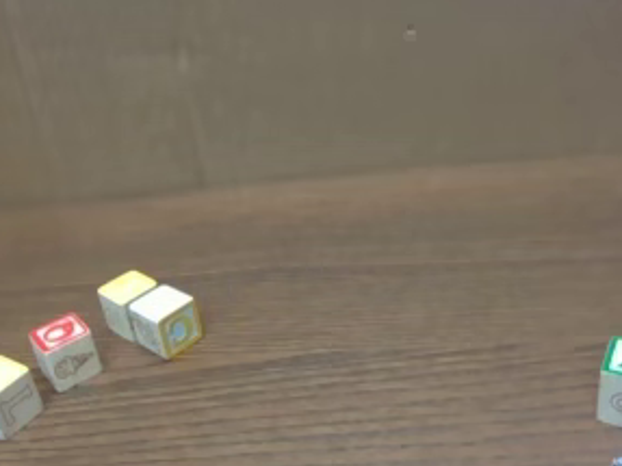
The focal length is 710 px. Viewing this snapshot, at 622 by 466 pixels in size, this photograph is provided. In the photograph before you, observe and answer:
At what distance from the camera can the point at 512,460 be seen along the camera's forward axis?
1.063 feet

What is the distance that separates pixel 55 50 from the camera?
0.602 metres

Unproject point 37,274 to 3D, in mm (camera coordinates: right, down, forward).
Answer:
(-216, 33, 540)

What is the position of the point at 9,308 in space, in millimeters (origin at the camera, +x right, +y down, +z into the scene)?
(-220, 55, 497)

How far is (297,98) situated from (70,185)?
0.777 feet

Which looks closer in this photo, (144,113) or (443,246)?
(443,246)

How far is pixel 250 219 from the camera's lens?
0.574m

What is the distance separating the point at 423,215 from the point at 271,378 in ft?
0.673

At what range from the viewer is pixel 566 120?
1.936ft

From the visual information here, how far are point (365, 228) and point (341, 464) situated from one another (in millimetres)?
234

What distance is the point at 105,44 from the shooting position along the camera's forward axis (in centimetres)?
59.6

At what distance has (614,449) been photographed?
1.060 feet

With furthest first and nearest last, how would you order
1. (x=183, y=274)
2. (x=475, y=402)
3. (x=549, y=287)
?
(x=183, y=274)
(x=549, y=287)
(x=475, y=402)

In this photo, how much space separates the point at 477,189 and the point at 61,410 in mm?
353

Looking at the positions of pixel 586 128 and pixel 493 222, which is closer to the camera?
pixel 493 222

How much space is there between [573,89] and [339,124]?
18.9 cm

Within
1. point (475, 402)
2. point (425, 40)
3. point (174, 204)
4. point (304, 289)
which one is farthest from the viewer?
point (174, 204)

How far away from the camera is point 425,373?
0.383 meters

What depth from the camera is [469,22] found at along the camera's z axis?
0.564 metres

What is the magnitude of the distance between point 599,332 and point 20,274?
0.416 metres

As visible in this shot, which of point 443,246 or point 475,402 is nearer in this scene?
point 475,402

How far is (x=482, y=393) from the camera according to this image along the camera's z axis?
0.364 metres

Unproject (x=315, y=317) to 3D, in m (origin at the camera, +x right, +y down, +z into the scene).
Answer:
(0.002, 0.053, 0.443)
